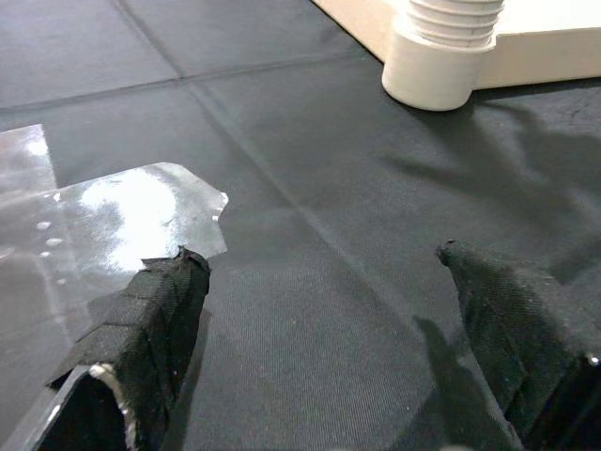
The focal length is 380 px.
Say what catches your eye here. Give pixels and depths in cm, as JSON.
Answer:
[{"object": "socket", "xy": [433, 65], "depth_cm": 21.2}]

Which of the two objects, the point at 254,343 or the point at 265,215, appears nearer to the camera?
the point at 254,343

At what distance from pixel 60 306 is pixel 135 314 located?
86mm

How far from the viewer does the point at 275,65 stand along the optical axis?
266mm

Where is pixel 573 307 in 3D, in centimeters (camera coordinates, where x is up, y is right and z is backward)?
(-1.5, 4.7, -6.7)

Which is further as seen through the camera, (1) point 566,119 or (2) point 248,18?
(2) point 248,18

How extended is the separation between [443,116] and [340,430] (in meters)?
0.19

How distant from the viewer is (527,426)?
0.07 meters

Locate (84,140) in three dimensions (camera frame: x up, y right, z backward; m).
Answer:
(0.042, -0.111, -0.195)

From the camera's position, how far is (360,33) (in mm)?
285

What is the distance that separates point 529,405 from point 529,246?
0.385ft

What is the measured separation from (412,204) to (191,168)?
0.11 m

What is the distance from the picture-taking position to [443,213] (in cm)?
17.8

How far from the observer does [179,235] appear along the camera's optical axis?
0.16m

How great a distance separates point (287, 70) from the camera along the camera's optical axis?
262 millimetres

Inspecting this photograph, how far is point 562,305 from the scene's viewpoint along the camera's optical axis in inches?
2.65

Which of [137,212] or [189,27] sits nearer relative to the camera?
[137,212]

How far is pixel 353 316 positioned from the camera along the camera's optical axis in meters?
0.14
